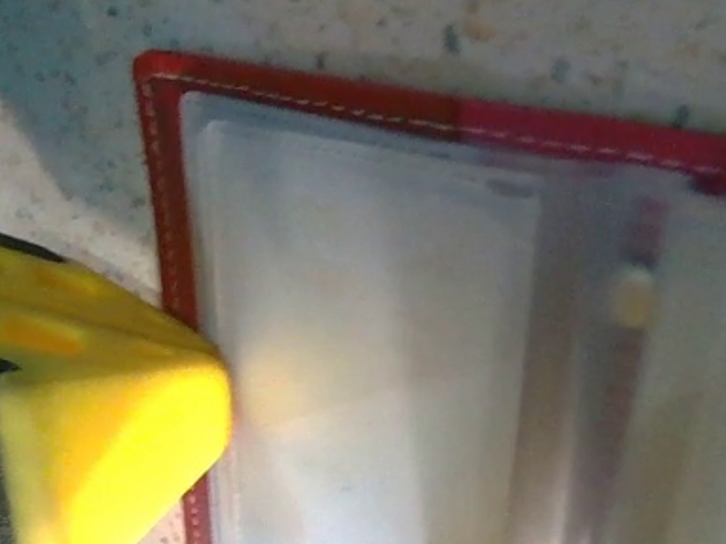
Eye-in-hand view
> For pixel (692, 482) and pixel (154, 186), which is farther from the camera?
Pixel (154, 186).
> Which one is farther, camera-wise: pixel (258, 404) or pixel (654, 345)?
Pixel (258, 404).
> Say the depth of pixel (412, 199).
~8.7 centimeters.
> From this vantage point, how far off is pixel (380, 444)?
~10.2 centimeters.
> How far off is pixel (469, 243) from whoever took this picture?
~8.4 centimeters.
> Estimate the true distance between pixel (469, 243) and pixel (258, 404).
~5.1 centimeters.
